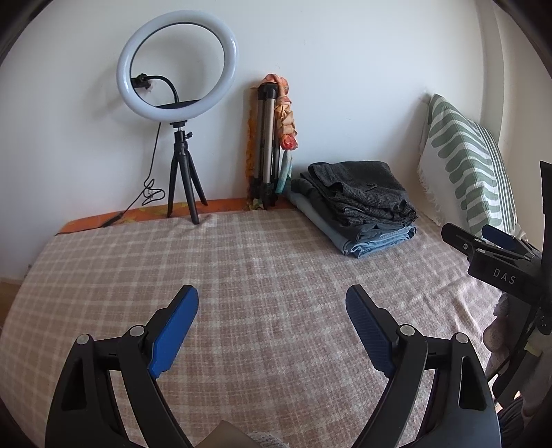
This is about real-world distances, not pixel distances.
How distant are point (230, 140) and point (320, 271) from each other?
355mm

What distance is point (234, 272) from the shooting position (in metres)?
0.349

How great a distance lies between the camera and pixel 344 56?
395mm

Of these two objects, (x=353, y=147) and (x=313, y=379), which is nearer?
(x=313, y=379)

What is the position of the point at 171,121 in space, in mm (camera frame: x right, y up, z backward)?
(-201, 201, -342)

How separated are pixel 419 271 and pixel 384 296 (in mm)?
129

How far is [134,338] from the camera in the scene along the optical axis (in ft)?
0.195

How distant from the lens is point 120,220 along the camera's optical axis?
44.7 cm

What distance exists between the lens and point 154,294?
28.6 centimetres

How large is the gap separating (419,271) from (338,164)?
32.1 cm

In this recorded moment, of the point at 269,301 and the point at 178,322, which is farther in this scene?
the point at 269,301

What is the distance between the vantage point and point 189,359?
0.204 m

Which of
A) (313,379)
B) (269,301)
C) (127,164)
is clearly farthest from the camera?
(127,164)

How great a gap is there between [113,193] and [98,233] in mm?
119

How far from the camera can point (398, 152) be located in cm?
58.0

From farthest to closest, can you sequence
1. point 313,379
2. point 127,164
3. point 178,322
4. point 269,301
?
point 127,164 → point 269,301 → point 313,379 → point 178,322

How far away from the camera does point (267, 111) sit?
400 mm

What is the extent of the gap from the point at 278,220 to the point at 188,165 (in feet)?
0.783

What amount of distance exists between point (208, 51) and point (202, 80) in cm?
7.2

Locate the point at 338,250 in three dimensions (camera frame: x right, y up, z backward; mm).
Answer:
(126, -54, -414)

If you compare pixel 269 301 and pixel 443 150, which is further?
pixel 443 150

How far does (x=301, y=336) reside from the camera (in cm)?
25.0

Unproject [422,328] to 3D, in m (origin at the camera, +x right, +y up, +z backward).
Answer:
(0.235, -0.164, -0.248)
